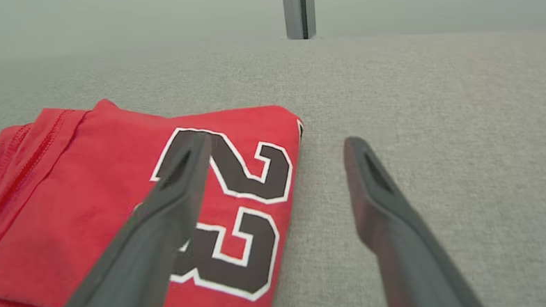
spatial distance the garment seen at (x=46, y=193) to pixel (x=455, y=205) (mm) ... 243
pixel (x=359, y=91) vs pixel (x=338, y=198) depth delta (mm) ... 85
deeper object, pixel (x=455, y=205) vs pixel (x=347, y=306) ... pixel (x=455, y=205)
